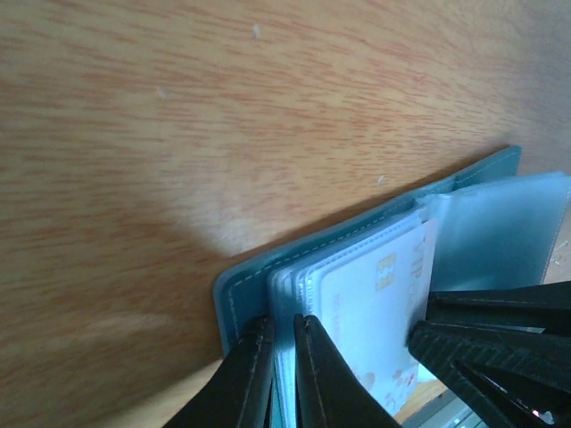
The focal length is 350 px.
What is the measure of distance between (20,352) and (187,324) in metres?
0.033

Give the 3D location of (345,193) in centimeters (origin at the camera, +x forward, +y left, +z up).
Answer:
(10.4, -1.9, 0.5)

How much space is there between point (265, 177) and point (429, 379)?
135mm

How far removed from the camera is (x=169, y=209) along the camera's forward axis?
0.237ft

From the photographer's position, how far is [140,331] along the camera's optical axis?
78 millimetres

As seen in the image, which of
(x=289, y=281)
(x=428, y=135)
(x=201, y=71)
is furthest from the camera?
(x=428, y=135)

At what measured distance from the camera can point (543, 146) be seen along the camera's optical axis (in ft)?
0.614

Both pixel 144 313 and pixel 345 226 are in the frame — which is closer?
pixel 144 313

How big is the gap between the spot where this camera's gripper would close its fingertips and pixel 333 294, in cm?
1.7

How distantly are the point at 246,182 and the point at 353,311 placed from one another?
53 mm

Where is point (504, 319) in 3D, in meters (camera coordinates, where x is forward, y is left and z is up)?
(0.134, -0.086, -0.042)

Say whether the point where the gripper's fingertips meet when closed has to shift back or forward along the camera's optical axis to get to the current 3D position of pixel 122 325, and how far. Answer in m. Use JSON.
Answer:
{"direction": "back", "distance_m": 0.021}

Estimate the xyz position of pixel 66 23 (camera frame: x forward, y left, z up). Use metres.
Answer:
(0.053, 0.033, 0.029)

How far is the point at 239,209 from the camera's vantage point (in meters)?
0.083

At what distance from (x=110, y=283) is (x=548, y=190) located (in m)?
0.164

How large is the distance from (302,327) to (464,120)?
10.0cm

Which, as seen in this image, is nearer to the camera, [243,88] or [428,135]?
[243,88]

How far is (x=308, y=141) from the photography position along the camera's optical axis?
8.9 cm

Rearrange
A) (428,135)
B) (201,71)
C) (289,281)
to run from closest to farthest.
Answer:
(201,71) < (289,281) < (428,135)

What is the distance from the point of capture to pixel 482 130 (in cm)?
14.1

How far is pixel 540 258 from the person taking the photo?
6.23 inches

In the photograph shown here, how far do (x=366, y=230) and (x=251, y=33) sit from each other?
0.064 meters

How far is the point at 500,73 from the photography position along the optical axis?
0.442ft

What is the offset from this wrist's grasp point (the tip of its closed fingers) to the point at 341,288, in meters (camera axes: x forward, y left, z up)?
(0.004, -0.016, 0.012)

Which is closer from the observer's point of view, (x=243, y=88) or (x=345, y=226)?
(x=243, y=88)

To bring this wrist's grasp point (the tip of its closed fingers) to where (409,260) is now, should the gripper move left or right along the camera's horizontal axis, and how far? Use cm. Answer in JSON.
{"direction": "right", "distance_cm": 4.1}

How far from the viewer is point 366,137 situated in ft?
0.331
